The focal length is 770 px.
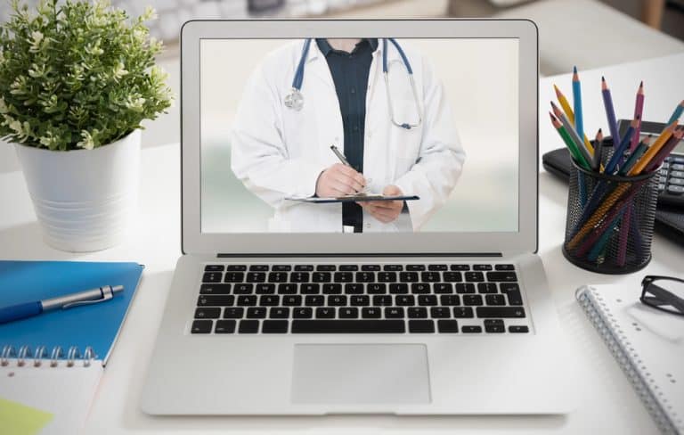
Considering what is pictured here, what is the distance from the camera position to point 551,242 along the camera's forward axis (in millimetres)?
1065

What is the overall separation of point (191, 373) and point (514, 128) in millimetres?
497

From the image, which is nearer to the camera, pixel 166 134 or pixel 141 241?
pixel 141 241

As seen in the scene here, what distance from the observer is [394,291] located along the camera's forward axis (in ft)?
2.99

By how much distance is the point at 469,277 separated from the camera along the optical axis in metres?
0.93

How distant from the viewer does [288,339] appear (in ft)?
2.77

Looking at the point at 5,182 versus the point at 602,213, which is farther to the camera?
the point at 5,182

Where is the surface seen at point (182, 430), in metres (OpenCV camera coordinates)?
(-0.16, 0.21, 0.74)

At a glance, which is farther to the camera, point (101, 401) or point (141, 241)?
point (141, 241)

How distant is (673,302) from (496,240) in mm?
220

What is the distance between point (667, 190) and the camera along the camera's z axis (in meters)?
1.07

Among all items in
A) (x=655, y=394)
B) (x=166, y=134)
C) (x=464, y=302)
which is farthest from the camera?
(x=166, y=134)

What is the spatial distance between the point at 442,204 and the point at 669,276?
11.6 inches

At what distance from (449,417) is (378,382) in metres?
0.08

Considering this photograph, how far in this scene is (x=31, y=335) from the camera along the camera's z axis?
863 mm

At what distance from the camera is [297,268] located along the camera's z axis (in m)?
0.95

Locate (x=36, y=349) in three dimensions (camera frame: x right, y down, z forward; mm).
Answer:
(-330, 143, 828)

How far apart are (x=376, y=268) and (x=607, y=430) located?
33 cm

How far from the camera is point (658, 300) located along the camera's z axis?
2.89ft

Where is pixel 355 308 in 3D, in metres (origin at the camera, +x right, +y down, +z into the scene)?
(0.02, 0.11, 0.89)

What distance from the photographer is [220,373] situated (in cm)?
79

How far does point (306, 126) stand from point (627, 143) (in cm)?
39

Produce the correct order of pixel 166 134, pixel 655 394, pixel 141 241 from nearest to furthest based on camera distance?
1. pixel 655 394
2. pixel 141 241
3. pixel 166 134
